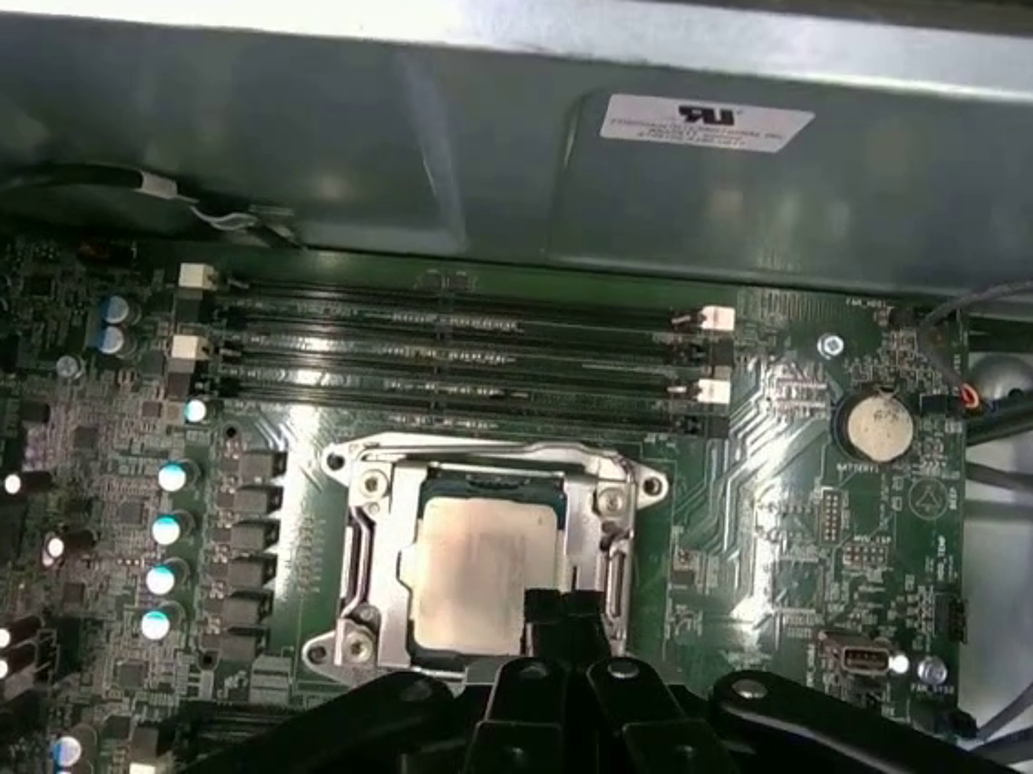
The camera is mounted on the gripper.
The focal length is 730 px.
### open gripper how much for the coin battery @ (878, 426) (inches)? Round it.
1 in

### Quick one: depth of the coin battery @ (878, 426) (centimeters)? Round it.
21 cm

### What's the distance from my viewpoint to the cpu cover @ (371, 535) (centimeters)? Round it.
21 cm

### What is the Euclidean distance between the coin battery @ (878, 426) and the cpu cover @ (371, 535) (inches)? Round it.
6 in

